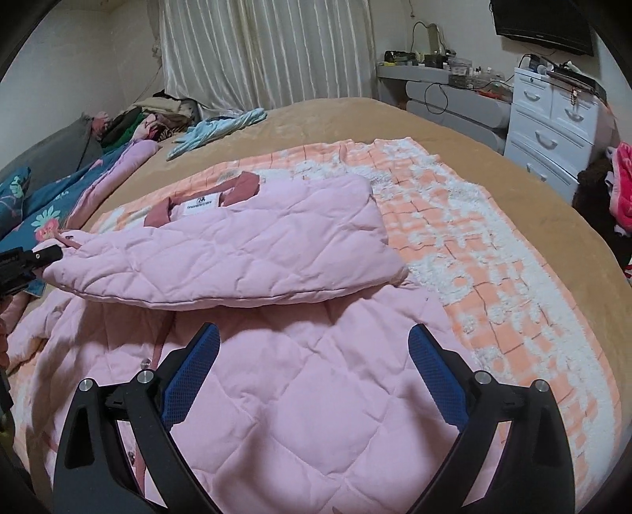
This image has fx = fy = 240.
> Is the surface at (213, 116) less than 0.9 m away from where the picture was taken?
Nope
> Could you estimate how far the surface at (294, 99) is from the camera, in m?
2.185
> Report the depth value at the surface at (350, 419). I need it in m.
0.128
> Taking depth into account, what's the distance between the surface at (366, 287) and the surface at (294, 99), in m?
2.649
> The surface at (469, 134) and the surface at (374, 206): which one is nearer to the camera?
surface at (374, 206)
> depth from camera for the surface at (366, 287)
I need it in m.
0.203
